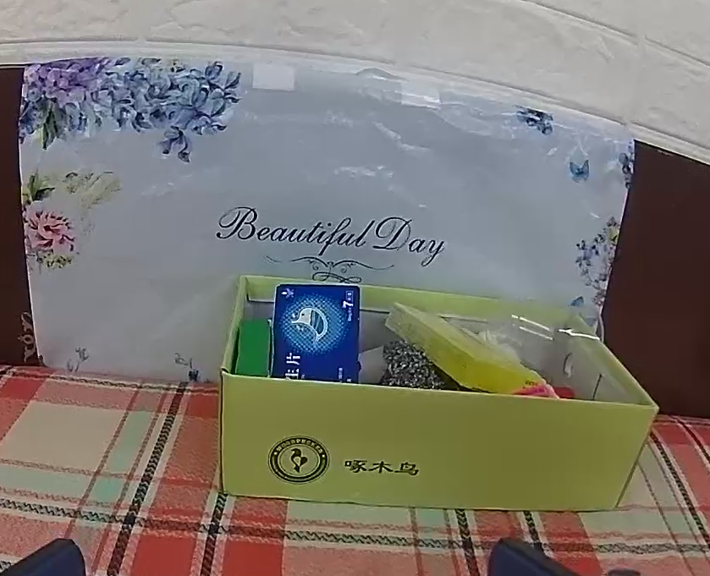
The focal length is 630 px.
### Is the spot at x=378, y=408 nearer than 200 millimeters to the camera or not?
nope

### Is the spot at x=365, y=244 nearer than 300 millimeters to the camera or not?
nope

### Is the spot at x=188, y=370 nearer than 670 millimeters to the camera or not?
yep

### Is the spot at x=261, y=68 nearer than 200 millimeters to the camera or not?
nope

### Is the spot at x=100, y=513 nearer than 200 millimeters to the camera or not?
nope

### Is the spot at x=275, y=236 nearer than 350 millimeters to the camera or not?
nope

